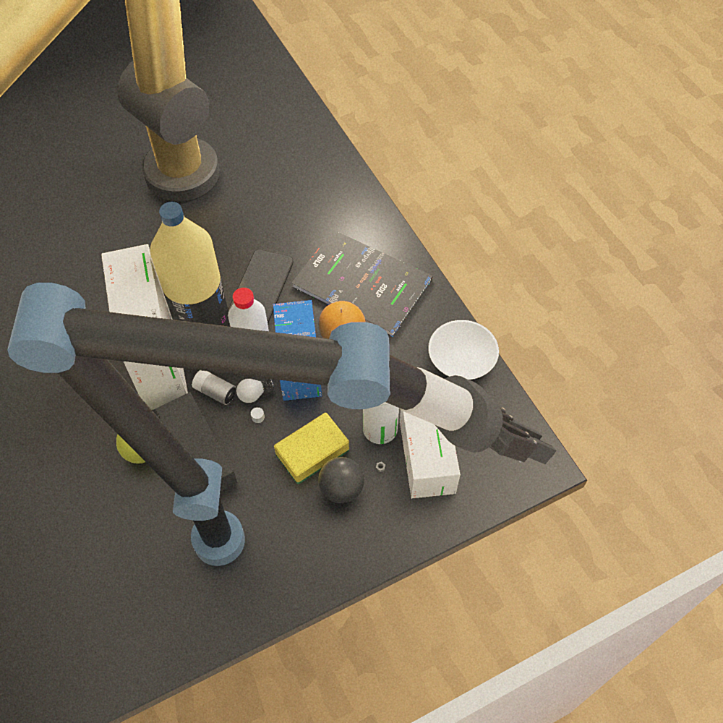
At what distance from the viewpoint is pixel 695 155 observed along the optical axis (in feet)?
8.933

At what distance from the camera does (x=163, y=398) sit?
1.331 m

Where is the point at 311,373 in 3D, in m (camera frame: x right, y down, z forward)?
(-0.045, 0.011, 0.764)

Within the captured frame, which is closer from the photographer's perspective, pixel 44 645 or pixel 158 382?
pixel 44 645

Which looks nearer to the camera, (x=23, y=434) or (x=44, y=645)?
(x=44, y=645)

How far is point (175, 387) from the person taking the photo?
1.316 m

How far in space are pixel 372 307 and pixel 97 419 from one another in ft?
1.558

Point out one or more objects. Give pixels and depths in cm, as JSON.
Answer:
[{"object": "phone", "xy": [266, 277], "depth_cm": 147.4}, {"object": "battery", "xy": [214, 387], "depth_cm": 133.6}]

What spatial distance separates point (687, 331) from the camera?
2.377m

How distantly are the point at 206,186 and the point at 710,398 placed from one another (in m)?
1.448

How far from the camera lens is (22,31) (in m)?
1.117

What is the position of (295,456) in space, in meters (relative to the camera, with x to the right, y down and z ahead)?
(-0.098, 0.140, 1.272)

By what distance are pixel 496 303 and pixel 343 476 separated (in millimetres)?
1316

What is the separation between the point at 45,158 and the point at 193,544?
0.852 meters

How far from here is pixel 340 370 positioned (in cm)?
75.6

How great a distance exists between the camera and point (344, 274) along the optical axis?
4.831ft

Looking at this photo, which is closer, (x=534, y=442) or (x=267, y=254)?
(x=534, y=442)

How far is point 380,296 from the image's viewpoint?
1448mm
